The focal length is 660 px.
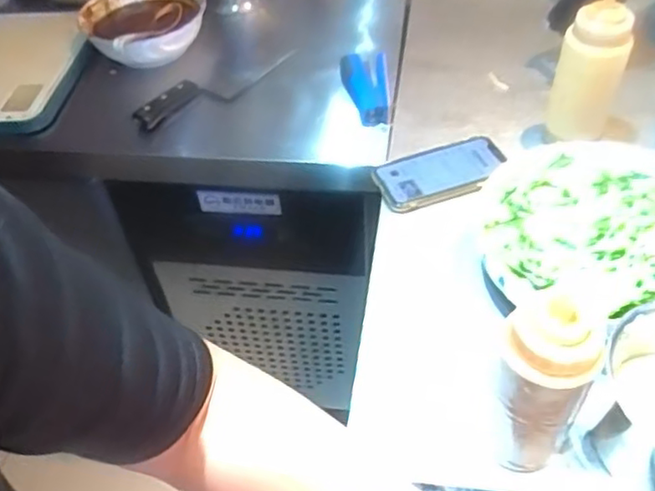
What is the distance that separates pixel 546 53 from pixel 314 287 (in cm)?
46.2

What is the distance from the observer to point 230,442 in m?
0.35

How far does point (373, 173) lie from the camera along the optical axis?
0.76m

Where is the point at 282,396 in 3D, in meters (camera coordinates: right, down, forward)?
(-0.026, 0.087, 0.378)

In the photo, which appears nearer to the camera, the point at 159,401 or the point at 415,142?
the point at 159,401

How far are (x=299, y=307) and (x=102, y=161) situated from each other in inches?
14.46

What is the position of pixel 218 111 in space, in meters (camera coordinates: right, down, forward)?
(-0.144, -0.177, 0.870)

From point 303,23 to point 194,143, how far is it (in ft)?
0.89

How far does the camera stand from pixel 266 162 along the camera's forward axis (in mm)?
800

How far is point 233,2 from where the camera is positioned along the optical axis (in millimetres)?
1028

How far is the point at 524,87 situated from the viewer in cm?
87.2

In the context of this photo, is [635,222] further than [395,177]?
No

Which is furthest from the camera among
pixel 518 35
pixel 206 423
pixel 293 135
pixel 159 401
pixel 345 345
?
pixel 345 345

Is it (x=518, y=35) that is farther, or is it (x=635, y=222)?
(x=518, y=35)

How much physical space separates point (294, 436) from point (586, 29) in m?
0.56

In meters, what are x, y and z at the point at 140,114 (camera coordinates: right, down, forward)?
(-0.238, -0.167, 0.834)

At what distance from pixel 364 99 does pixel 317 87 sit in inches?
3.03

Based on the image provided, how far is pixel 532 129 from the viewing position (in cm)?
80.4

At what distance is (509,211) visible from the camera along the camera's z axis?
632 millimetres

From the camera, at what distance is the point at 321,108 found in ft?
2.76

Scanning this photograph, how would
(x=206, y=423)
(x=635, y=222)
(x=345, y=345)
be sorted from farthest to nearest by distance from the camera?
(x=345, y=345)
(x=635, y=222)
(x=206, y=423)

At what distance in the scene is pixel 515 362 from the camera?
0.43 meters

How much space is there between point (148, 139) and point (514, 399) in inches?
23.09
